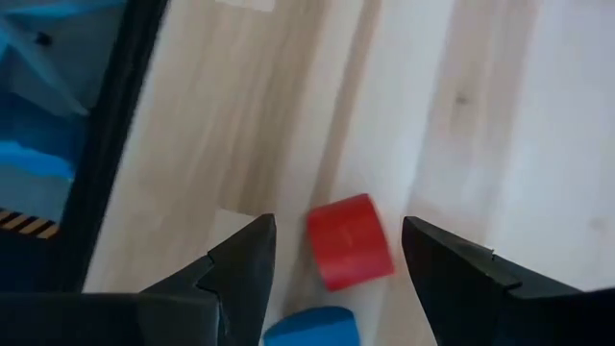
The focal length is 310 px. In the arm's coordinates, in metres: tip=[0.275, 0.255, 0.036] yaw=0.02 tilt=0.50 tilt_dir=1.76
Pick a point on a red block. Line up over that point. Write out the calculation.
Red block: pixel (344, 227)
Where the gripper would land: (341, 226)
Gap right in the picture ≈ 0.001 m
Gap up in the picture ≈ 0.000 m
Picture right, in the arm's axes = (cos(yaw), sin(yaw)) = (cos(0.02), sin(0.02)) = (1.000, 0.020)
Picture up, in the arm's axes = (-sin(yaw), cos(yaw)) = (-0.020, 1.000)
Move = gap right * picture right + gap up * picture up = 0.001 * (1.000, 0.020) + 0.000 * (-0.020, 1.000) = (0.001, 0.000) m
Target = tip + move = (0.275, 0.255) + (0.001, 0.000) = (0.276, 0.255) m
Length of the move = sqrt(0.001^2 + 0.000^2) = 0.001 m
Lined up to begin with (within 0.02 m)? 0.001 < 0.02, so yes
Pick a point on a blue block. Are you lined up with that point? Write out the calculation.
Blue block: pixel (323, 326)
Where the gripper would land: (341, 226)
Gap right in the picture ≈ -0.008 m
Gap up in the picture ≈ -0.040 m
Picture right, in the arm's axes = (cos(yaw), sin(yaw)) = (cos(0.02), sin(0.02)) = (1.000, 0.020)
Picture up, in the arm's axes = (-sin(yaw), cos(yaw)) = (-0.020, 1.000)
Move = gap right * picture right + gap up * picture up = -0.008 * (1.000, 0.020) + (-0.040) * (-0.020, 1.000) = (-0.007, -0.040) m
Target = tip + move = (0.275, 0.255) + (-0.007, -0.040) = (0.268, 0.215) m
Length of the move = sqrt((-0.007)^2 + (-0.040)^2) = 0.041 m
Lined up (within 0.02 m)? 0.041 >= 0.02, so no
